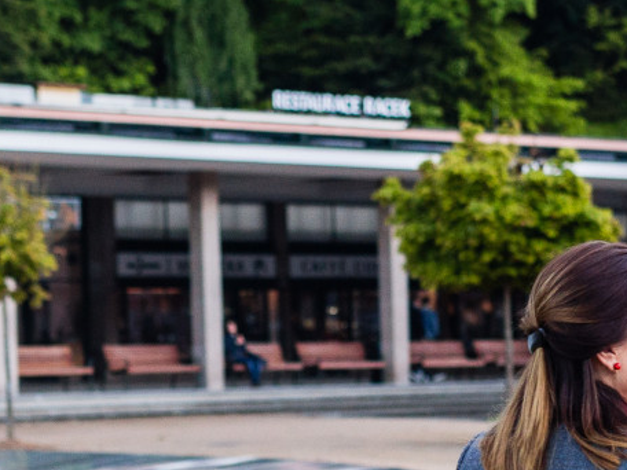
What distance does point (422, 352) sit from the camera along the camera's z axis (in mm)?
45410

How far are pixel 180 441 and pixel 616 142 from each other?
18989mm

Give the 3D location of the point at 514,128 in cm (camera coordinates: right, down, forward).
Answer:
(265, -141, 2892)

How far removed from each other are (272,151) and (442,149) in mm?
3909

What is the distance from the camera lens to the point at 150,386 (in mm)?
40923

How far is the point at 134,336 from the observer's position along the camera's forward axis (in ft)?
143

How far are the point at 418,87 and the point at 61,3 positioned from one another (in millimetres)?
8521

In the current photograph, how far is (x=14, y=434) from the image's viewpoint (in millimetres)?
28451

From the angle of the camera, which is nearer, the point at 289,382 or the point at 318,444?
the point at 318,444

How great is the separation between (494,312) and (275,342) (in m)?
7.87

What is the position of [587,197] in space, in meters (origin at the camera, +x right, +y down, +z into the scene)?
(3.32, -0.46, 26.62)

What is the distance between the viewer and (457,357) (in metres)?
45.6

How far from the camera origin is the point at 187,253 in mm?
44409

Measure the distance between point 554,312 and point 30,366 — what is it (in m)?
36.7

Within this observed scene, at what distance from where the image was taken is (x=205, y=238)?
39178mm

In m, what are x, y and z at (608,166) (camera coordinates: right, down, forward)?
(5.67, -1.32, 42.36)

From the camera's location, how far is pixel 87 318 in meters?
43.1

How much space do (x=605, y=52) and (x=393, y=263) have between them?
1370 cm

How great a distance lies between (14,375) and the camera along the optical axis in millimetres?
38114
